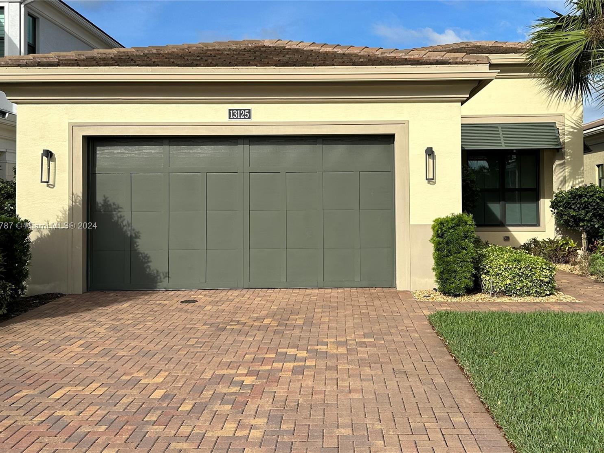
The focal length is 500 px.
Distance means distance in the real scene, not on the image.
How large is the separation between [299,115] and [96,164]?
4.37m

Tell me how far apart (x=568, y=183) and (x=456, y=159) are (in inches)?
232

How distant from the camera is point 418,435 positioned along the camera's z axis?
3934mm

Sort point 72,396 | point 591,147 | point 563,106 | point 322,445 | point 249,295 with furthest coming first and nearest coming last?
point 591,147 → point 563,106 → point 249,295 → point 72,396 → point 322,445

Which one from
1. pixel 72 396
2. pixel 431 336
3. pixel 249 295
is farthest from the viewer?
pixel 249 295

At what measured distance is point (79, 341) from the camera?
6.63 metres

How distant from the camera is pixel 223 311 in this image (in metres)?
8.37

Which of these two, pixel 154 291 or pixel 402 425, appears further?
pixel 154 291

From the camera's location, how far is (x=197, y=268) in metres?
10.3

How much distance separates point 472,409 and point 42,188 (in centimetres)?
908

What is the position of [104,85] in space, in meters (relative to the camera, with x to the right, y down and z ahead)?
(-3.96, -2.84, 9.90)

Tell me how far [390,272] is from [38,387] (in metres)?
7.06

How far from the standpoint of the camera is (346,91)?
10.1 m

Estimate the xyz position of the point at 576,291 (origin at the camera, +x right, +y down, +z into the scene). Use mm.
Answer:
(5468, 1285, 9979)

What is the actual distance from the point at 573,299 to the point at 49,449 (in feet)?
28.5

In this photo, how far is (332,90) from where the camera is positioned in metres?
10.1

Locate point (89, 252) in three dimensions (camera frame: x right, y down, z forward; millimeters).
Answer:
(-4423, 538, 10240)

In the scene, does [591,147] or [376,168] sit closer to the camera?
[376,168]

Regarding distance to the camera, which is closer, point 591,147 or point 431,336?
point 431,336

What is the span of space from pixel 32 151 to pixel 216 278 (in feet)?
14.8

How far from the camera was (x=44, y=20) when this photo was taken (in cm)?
1885

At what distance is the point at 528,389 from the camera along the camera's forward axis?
4.64 m

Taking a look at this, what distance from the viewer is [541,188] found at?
47.3ft
